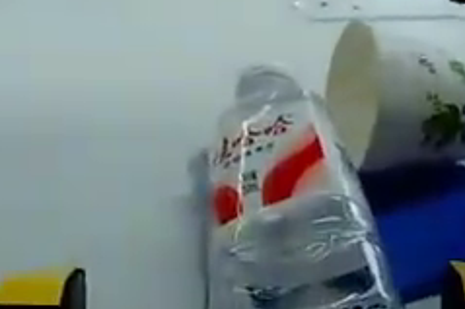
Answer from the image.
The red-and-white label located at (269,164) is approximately 4 centimeters in width.
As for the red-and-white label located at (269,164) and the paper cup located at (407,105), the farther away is the paper cup.
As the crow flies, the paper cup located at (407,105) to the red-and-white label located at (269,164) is 7 centimeters.
